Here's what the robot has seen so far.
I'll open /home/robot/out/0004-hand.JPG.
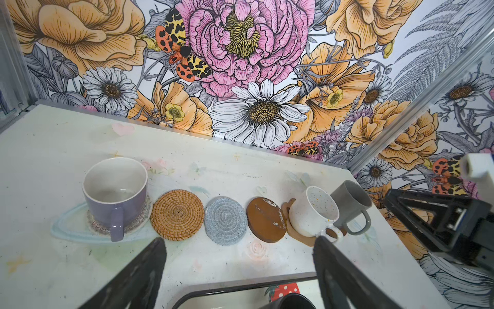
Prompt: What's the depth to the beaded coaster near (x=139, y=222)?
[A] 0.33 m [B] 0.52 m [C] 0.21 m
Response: A

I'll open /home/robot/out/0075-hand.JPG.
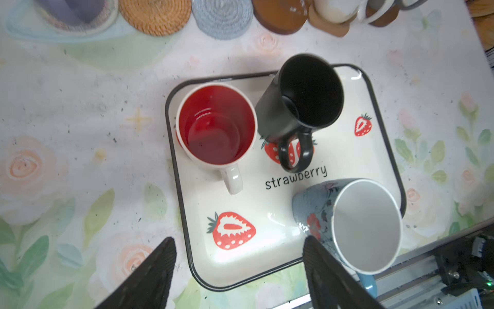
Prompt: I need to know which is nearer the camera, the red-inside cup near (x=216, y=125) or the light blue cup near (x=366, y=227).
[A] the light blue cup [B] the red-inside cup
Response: A

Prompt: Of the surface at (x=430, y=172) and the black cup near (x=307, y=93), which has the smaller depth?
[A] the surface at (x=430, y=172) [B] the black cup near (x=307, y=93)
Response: B

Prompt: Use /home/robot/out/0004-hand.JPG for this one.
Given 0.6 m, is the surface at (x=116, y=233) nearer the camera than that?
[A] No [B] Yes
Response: B

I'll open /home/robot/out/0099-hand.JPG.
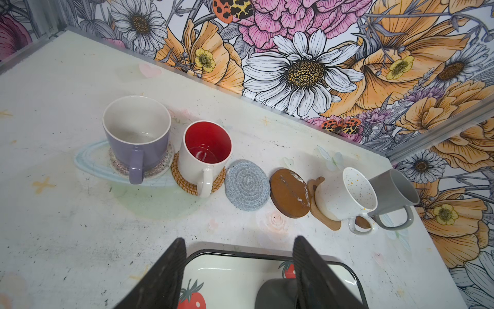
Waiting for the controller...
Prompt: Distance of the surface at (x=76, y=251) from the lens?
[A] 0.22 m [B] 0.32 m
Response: A

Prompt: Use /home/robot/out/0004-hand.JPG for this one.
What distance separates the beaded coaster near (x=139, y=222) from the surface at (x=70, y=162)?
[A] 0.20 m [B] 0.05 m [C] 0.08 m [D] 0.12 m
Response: A

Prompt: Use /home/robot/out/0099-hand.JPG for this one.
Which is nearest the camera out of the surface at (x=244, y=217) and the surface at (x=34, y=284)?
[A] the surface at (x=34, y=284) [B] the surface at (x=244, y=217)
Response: A

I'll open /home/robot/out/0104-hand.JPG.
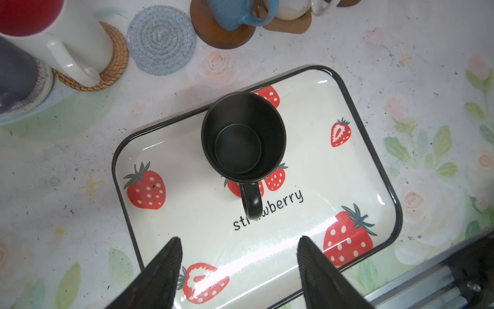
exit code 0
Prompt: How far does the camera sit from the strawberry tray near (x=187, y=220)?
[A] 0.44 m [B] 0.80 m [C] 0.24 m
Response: C

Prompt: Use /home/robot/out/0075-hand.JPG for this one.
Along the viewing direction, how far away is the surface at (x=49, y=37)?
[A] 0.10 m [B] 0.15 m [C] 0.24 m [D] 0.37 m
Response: C

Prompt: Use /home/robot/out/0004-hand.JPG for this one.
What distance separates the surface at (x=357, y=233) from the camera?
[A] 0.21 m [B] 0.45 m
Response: B

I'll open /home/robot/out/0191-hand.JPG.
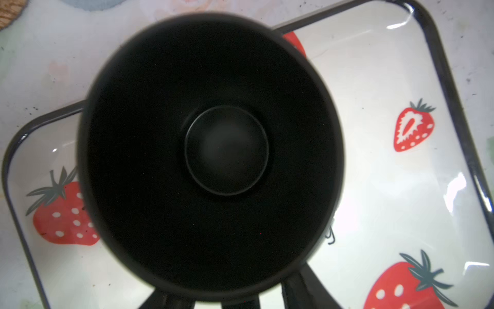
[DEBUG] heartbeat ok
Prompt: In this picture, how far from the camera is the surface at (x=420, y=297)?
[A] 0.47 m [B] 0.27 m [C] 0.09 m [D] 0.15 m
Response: D

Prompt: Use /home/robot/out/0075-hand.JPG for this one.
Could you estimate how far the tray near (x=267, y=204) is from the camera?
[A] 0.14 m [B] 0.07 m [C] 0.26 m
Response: C

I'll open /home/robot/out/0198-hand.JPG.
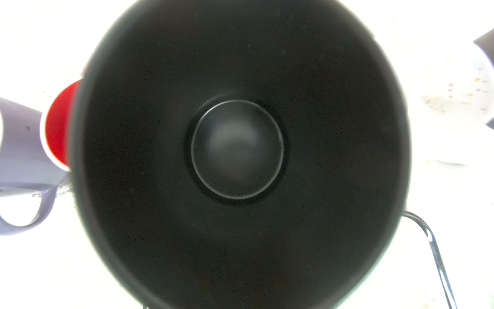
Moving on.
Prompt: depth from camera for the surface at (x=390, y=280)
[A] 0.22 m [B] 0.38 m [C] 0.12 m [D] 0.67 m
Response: A

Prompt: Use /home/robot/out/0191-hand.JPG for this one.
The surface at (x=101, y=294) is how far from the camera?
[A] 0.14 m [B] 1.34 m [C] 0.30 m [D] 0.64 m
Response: A

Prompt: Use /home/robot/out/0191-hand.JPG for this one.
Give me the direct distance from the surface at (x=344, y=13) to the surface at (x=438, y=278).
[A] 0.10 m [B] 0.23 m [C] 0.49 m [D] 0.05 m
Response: B

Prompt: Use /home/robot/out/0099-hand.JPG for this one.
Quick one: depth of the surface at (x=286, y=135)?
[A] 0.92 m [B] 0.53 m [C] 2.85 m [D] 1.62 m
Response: B

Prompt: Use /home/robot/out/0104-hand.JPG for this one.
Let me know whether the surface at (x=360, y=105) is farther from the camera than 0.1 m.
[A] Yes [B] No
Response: A

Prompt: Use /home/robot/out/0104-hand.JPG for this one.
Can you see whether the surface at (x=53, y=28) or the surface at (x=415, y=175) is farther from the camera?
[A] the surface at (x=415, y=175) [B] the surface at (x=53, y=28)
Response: A

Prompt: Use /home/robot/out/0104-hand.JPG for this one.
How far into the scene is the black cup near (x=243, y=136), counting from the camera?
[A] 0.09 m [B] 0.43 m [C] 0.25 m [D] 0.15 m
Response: C

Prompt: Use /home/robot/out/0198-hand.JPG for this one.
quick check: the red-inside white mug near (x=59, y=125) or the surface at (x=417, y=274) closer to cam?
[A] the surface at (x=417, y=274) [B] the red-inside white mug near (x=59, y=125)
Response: B

